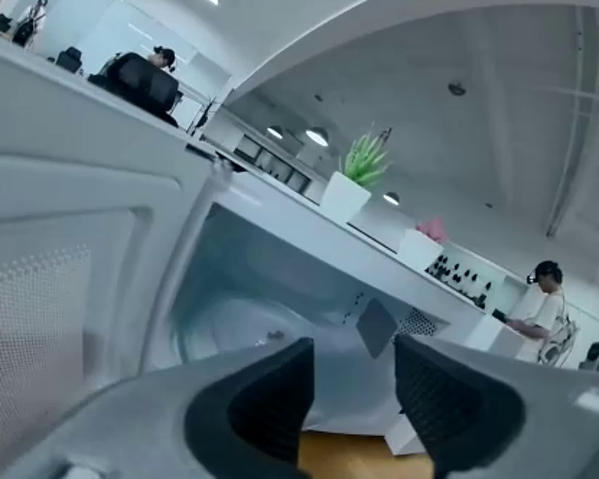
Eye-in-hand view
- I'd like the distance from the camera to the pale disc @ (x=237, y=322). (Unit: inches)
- about 12.8 in
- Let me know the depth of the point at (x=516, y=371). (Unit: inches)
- about 1.4 in
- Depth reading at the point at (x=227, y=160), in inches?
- about 6.0 in
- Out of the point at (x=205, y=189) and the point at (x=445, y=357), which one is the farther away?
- the point at (x=205, y=189)
